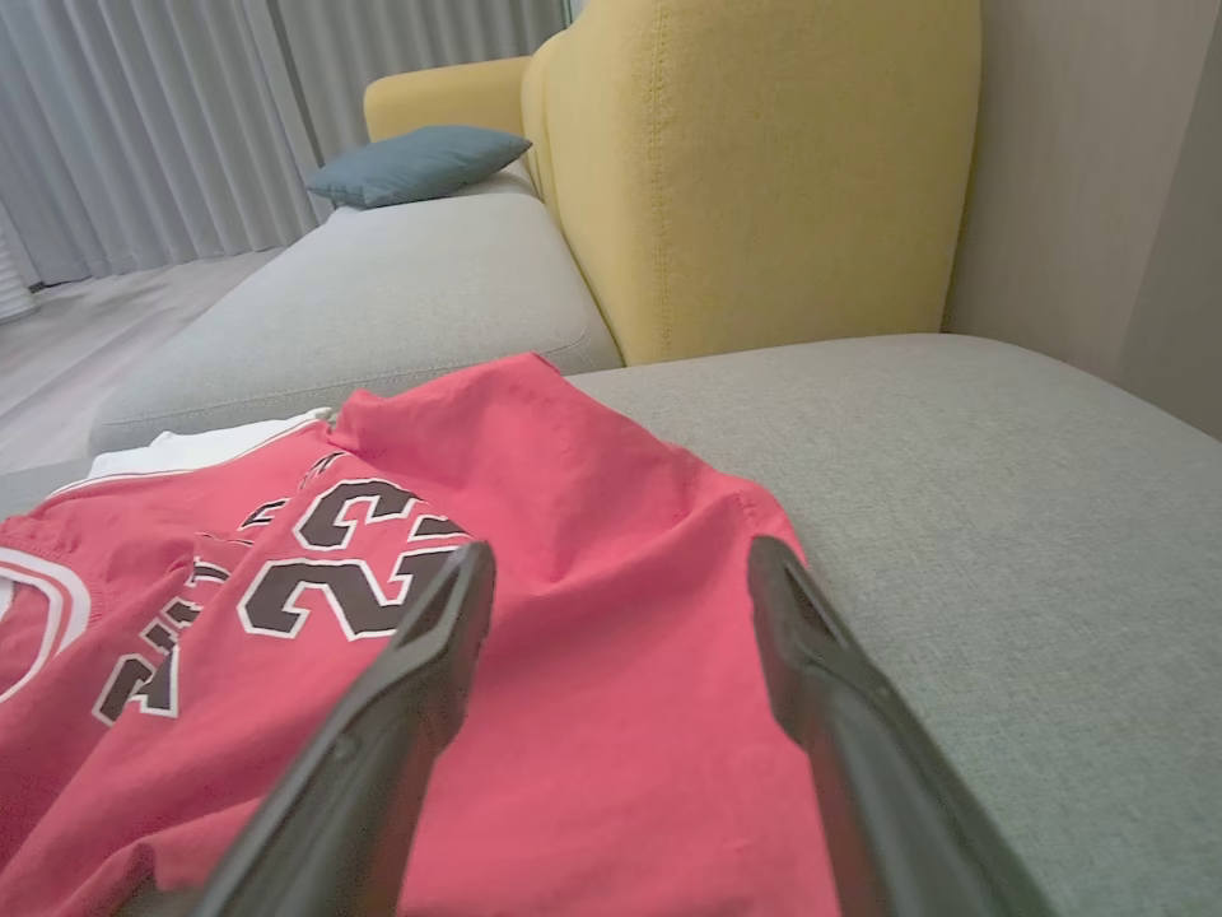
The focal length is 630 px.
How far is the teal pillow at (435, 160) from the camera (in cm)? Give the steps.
Physical size ~ 53.2 cm
Opposite edges: (322, 196), (515, 136)
Apparent size = sqrt((515 - 322)**2 + (196 - 136)**2) = 202 px
Distance from the camera = focal length * physical size / apparent size = 630 * 53.2 / 202 = 165.9 cm
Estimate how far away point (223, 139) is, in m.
3.073
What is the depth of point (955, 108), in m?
0.509
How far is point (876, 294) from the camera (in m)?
0.585
